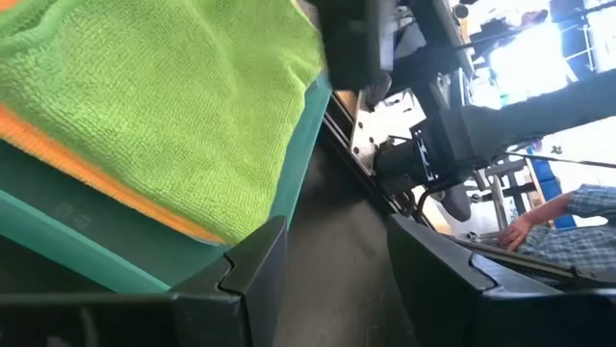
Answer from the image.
<question>If this image were projected onto a see-through screen, is the lime green towel at <161, 82> on the right or left for viewers behind the screen?</question>
<answer>Right</answer>
<question>If I flick the lime green towel at <161, 82> sideways toward whichever left-or-right border of the image is closest, does it go left or right?</question>
<answer>Left</answer>
<question>Rotating the image by a full turn, which half holds the orange towel at <22, 135>, left or right?</question>
<answer>Left</answer>
